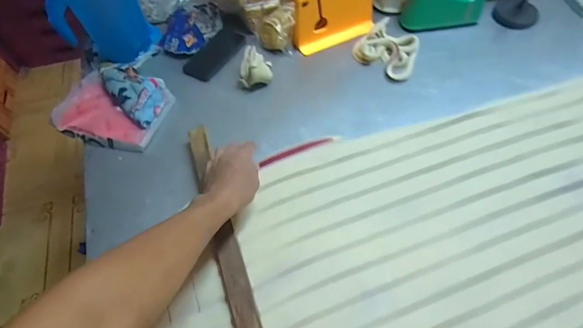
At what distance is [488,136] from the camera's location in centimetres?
65.8

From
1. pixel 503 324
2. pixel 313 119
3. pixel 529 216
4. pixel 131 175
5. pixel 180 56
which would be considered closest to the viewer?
pixel 503 324

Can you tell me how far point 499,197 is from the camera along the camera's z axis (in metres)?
0.583

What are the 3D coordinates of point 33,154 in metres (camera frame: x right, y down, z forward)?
(-1.213, -0.042, 1.557)

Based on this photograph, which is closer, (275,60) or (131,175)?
(131,175)

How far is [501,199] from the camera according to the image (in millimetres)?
581

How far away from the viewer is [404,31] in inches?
32.20

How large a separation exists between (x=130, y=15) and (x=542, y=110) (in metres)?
0.918

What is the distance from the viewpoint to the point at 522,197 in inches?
22.86

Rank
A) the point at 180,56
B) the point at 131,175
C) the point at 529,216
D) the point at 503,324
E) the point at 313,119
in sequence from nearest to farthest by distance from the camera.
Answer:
the point at 503,324 → the point at 529,216 → the point at 131,175 → the point at 313,119 → the point at 180,56

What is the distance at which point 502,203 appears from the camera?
22.74 inches

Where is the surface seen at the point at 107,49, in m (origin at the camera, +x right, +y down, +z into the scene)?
(-0.428, -0.265, 0.768)

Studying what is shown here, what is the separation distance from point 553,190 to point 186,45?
822 mm

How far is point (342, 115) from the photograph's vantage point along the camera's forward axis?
28.60 inches

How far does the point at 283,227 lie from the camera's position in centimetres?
57.3

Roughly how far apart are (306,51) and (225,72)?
0.207 meters

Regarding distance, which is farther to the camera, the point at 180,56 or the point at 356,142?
the point at 180,56

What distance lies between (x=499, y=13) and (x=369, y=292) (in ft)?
2.618

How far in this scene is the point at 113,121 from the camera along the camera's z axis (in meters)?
0.683

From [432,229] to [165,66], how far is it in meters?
0.681

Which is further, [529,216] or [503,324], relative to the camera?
[529,216]

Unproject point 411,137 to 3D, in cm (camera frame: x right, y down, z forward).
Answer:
(24.3, -5.3, 66.4)

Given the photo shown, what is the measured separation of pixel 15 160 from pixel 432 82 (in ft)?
5.839
